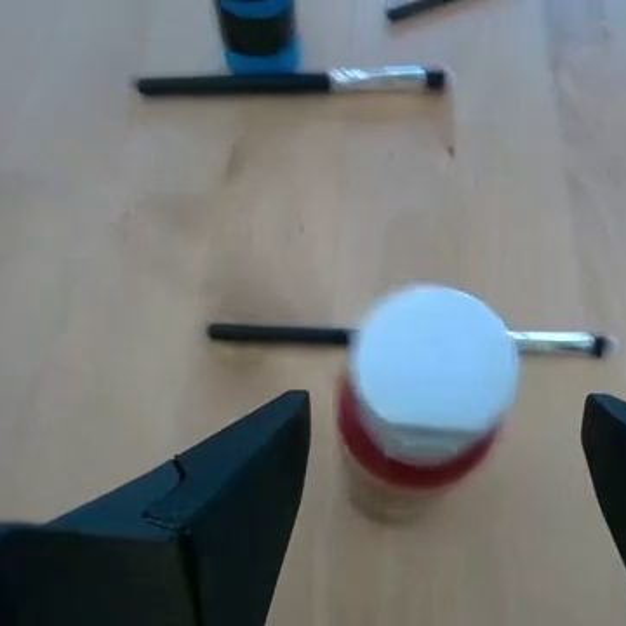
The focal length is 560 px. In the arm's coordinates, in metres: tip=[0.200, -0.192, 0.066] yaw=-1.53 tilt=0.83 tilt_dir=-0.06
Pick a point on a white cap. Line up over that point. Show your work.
White cap: pixel (432, 355)
Where the gripper would land: (445, 416)
Gap right in the image: about -0.006 m
Gap up in the image: about 0.003 m
Image right, in the arm's axes = (cos(yaw), sin(yaw)) = (cos(-1.53), sin(-1.53)) = (0.041, -0.999)
Image up, in the arm's axes = (-sin(yaw), cos(yaw)) = (0.999, 0.041)
Move = gap right * image right + gap up * image up = -0.006 * (0.041, -0.999) + 0.003 * (0.999, 0.041) = (0.003, 0.006) m
Target = tip + move = (0.200, -0.192) + (0.003, 0.006) = (0.203, -0.186) m
Distance to move = sqrt(0.003^2 + 0.006^2) = 0.007 m
Lined up already (within 0.02 m)? 0.007 < 0.02, so yes
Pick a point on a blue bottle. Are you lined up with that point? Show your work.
Blue bottle: pixel (261, 35)
Where the gripper would land: (445, 416)
Gap right in the image: about -0.059 m
Gap up in the image: about 0.177 m
Image right, in the arm's axes = (cos(yaw), sin(yaw)) = (cos(-1.53), sin(-1.53)) = (0.041, -0.999)
Image up, in the arm's axes = (-sin(yaw), cos(yaw)) = (0.999, 0.041)
Move = gap right * image right + gap up * image up = -0.059 * (0.041, -0.999) + 0.177 * (0.999, 0.041) = (0.174, 0.066) m
Target = tip + move = (0.200, -0.192) + (0.174, 0.066) = (0.374, -0.126) m
Distance to move = sqrt(0.174^2 + 0.066^2) = 0.186 m
Lined up (within 0.02 m)? 0.186 >= 0.02, so no
